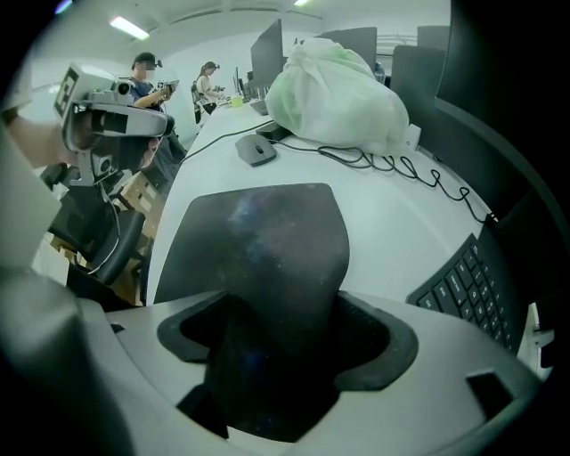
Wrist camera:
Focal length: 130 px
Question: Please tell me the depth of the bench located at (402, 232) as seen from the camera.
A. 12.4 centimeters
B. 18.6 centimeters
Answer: A

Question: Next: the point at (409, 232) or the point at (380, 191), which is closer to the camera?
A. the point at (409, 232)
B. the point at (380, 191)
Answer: A

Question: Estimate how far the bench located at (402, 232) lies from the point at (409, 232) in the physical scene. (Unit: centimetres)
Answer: 1.1 centimeters

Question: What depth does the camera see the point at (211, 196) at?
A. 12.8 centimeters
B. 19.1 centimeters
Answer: B

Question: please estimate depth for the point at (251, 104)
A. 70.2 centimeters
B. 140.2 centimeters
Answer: A

